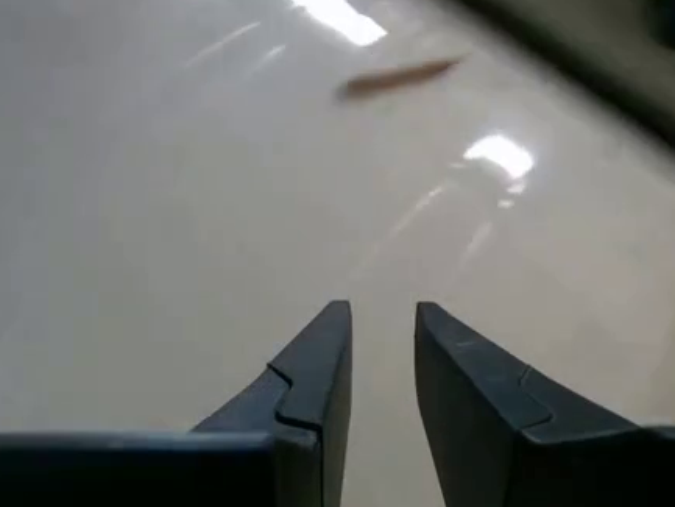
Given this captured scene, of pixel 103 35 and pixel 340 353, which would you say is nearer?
pixel 340 353

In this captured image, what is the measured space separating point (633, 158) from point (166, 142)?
0.310 meters

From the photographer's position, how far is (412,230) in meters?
0.280

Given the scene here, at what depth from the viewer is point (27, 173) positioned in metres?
0.248

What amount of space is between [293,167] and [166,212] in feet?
0.241

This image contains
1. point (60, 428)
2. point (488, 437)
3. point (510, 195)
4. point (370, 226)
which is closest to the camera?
point (488, 437)

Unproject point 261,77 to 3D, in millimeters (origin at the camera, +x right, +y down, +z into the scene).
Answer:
(-47, -109, 309)

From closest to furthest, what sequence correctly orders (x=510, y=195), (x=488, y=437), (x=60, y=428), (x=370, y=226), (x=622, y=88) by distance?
(x=488, y=437) → (x=60, y=428) → (x=370, y=226) → (x=510, y=195) → (x=622, y=88)

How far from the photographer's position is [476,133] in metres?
0.326

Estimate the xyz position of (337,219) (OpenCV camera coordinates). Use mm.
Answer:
(0, -19, 273)

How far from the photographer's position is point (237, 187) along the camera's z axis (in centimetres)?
26.9

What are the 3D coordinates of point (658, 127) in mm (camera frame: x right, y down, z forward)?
(234, -92, 360)

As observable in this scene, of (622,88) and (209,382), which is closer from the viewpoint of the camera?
(209,382)

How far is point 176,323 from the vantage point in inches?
9.03

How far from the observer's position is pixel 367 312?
0.823 feet

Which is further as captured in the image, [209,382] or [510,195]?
[510,195]

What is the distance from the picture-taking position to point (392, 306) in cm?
25.5

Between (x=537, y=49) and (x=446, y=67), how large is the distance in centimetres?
8.3

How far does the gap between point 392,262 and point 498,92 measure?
0.544ft

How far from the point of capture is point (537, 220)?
0.991ft

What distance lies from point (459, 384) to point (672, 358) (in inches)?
10.33

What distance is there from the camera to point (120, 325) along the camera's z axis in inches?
8.83
